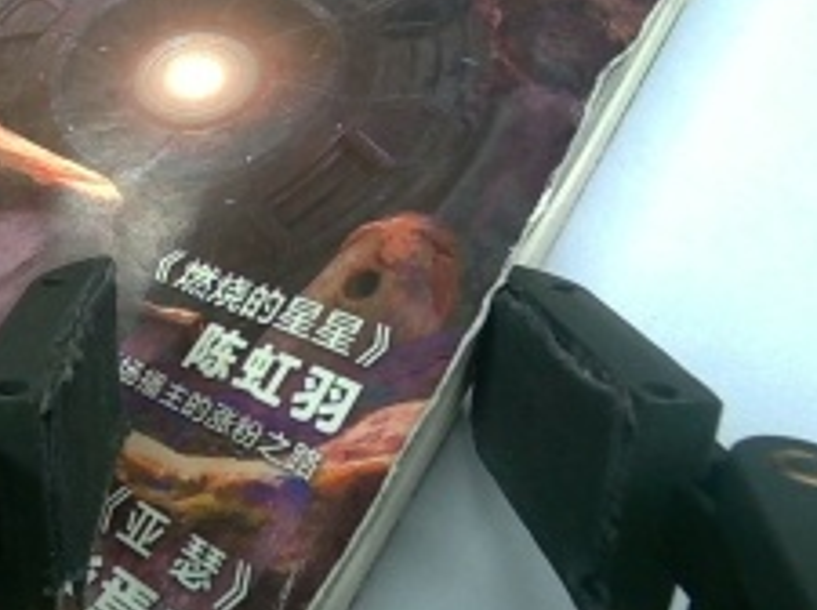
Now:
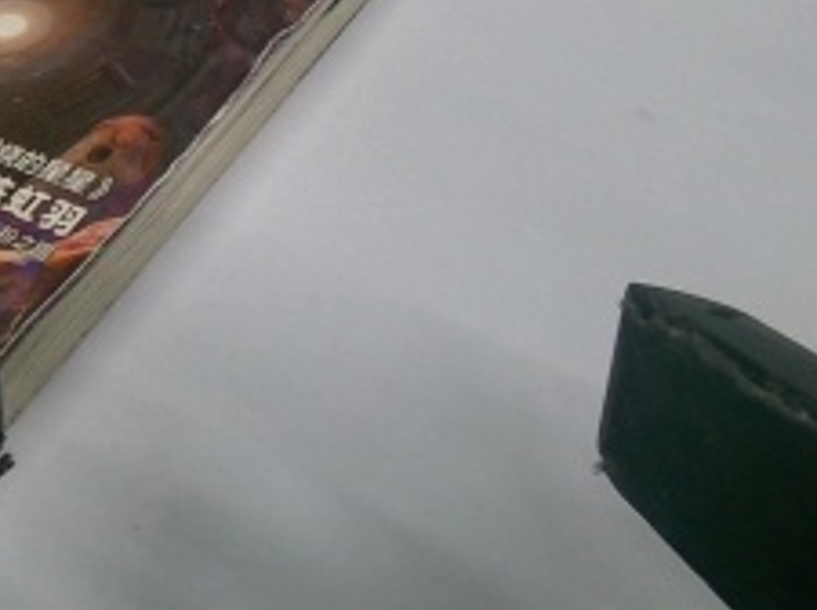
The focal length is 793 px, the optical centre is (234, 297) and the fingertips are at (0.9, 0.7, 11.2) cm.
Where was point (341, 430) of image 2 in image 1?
out of view
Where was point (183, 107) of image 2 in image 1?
[478, 195]
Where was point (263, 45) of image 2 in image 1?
[587, 81]
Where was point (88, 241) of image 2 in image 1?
[375, 444]
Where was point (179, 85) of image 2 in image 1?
[463, 159]
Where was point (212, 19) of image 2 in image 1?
[491, 49]
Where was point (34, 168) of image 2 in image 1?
[270, 313]
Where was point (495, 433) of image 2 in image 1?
out of view
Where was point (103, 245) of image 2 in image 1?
[403, 454]
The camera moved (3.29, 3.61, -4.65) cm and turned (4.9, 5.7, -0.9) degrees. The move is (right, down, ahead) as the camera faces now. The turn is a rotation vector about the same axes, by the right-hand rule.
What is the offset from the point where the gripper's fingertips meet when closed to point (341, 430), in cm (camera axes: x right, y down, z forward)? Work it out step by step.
Same point in image 1: out of view, so can't triangulate
Estimated depth ≈ 13.1 cm
Right of the camera = (x − centre x) × depth ÷ focal length = (341 − 234) × 13.1 ÷ 793 = 1.8 cm
Down from the camera = (y − centre y) × depth ÷ focal length = (430 − 297) × 13.1 ÷ 793 = 2.2 cm
From the fingertips = (right, down, depth) − fingertips = (1.8, 2.2, 13.1) − (0.9, 0.7, 11.2) = (0.9, 1.5, 1.9) cm
Would the fingertips close on that exact spot? no
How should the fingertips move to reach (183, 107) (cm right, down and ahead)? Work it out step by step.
Same point in image 1: (478, 195)
Lens distortion: small
Corrected for the turn = (478, 195) rotated by (-4.9, -5.7, 0.9) degrees = (394, 268)
Shift in x = 394 − 183 = 211 px
Pixels from centre = 394 − 234 = 160 px
Depth = (focal length × move right − pixels from centre × move ahead) ÷ shift = (793 × 3.29 − 160 × (-4.65)) ÷ 211 = (2608.97 − (-744)) ÷ 211 = 3352.97 ÷ 211 = 15.9 cm
Right of the camera = (x − centre x) × depth ÷ focal length = (183 − 234) × 15.9 ÷ 793 = -1.0 cm
Down from the camera = (y − centre y) × depth ÷ focal length = (107 − 297) × 15.9 ÷ 793 = -3.8 cm
From the fingertips = (right, down, depth) − fingertips = (-1.0, -3.8, 15.9) − (0.9, 0.7, 11.2) = (-1.9, -4.5, 4.7) cm
Would the fingertips close on that exact spot? no
